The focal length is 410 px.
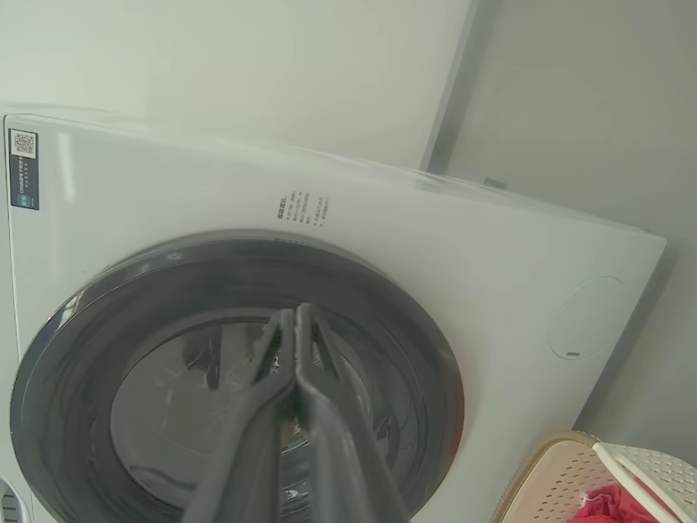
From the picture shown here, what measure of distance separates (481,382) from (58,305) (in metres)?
0.436

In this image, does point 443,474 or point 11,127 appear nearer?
point 11,127

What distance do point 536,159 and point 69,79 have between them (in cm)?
84.8

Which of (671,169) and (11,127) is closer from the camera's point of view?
(11,127)

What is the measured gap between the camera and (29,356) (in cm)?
30.3

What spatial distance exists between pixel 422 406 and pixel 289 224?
0.811ft

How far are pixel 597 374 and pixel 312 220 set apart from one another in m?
0.414

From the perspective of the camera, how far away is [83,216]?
0.959 feet

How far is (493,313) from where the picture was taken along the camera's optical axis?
44.0 cm

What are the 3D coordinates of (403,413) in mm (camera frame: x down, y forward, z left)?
(166, 446, -59)

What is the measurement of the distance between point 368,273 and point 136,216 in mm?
195

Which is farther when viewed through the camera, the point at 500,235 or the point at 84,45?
the point at 84,45

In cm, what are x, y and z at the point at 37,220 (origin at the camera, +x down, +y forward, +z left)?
(-3.3, 28.2, 23.8)

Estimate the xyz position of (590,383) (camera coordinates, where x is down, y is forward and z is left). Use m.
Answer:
(0.151, 0.526, -0.294)

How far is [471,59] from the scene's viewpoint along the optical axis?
3.017 ft

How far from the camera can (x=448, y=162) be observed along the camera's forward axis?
3.214ft

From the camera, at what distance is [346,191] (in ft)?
1.153

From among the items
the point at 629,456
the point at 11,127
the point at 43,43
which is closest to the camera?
the point at 11,127

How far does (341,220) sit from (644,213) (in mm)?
406

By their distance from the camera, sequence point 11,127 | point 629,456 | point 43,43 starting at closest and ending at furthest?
point 11,127 < point 629,456 < point 43,43

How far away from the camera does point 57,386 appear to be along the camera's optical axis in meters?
0.326

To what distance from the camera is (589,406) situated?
1.863 ft

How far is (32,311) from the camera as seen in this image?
302 millimetres
